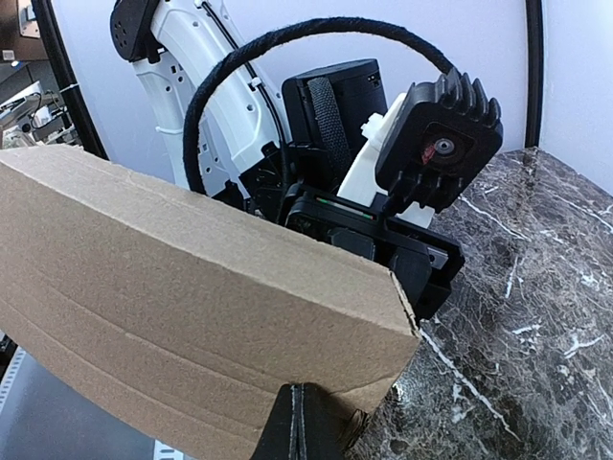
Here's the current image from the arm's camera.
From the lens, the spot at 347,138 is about 7.9 in away.
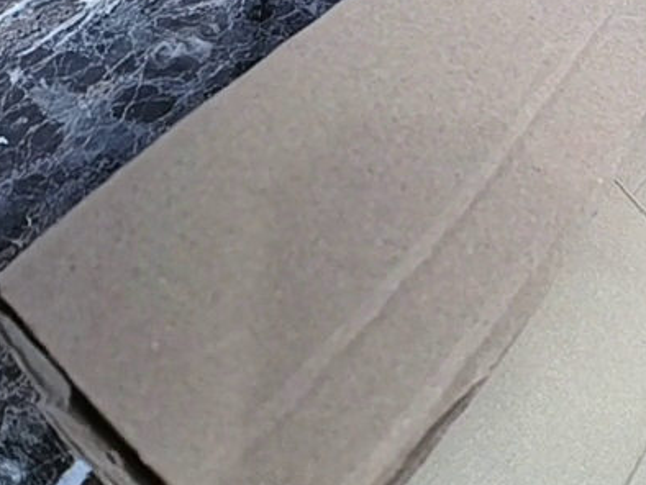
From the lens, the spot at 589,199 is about 3.4 in away.
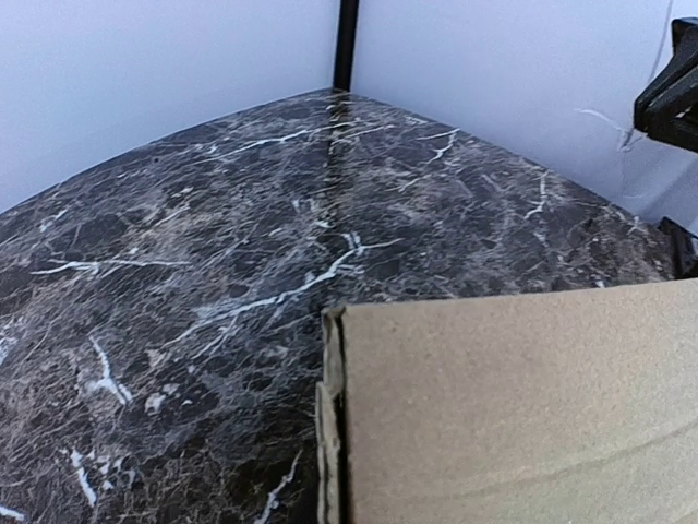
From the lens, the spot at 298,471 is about 7.4 in away.
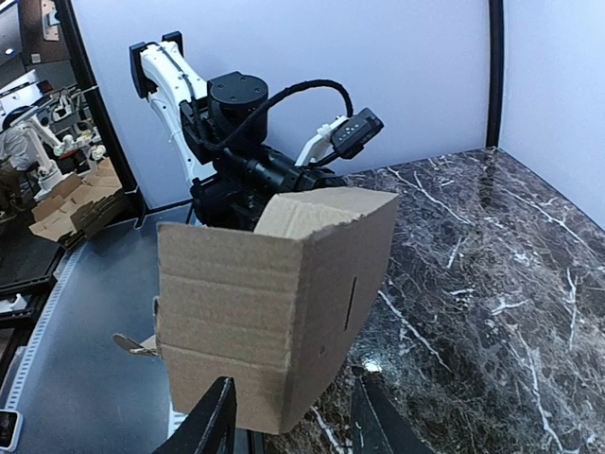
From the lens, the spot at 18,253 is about 29.5 in away.
